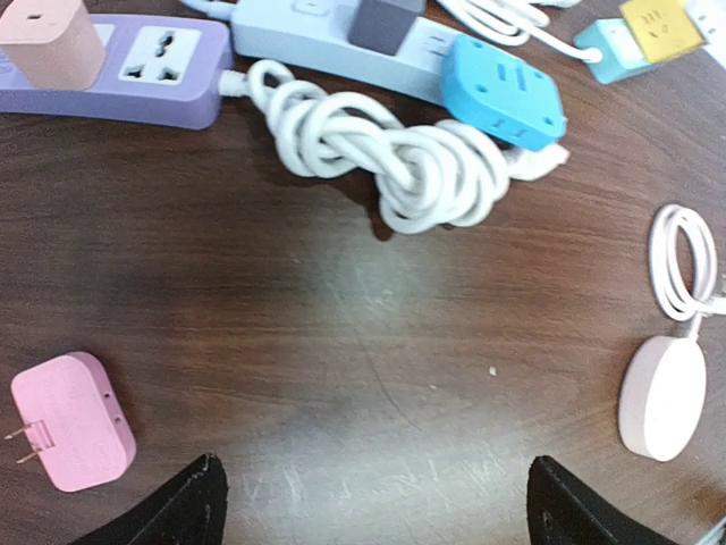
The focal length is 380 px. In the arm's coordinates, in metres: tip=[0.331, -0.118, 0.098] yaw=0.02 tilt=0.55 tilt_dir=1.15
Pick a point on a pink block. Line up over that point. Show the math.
Pink block: at (79, 434)
Spot straight below the gripper: (328, 401)
Error right in the image: about -0.125 m
Error up in the image: about -0.016 m
Image right, in the arm's axes = (cos(yaw), sin(yaw)) = (cos(0.02), sin(0.02)) = (1.000, 0.020)
Image up, in the arm's axes = (-sin(yaw), cos(yaw)) = (-0.020, 1.000)
Move = error right * image right + error up * image up = -0.125 * (1.000, 0.020) + (-0.016) * (-0.020, 1.000) = (-0.125, -0.018) m
New position = tip + move = (0.331, -0.118) + (-0.125, -0.018) = (0.206, -0.136) m
Distance to move = sqrt((-0.125)^2 + (-0.018)^2) = 0.126 m
Lined up already (within 0.02 m)? 0.126 >= 0.02, so no
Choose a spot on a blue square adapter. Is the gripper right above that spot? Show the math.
Blue square adapter: at (495, 93)
Spot straight below the gripper: (328, 401)
Error right in the image: about 0.068 m
Error up in the image: about 0.147 m
Image right, in the arm's axes = (cos(yaw), sin(yaw)) = (cos(0.02), sin(0.02)) = (1.000, 0.020)
Image up, in the arm's axes = (-sin(yaw), cos(yaw)) = (-0.020, 1.000)
Move = error right * image right + error up * image up = 0.068 * (1.000, 0.020) + 0.147 * (-0.020, 1.000) = (0.065, 0.148) m
New position = tip + move = (0.331, -0.118) + (0.065, 0.148) = (0.396, 0.030) m
Distance to move = sqrt(0.065^2 + 0.148^2) = 0.162 m
Lined up (within 0.02 m)? 0.162 >= 0.02, so no
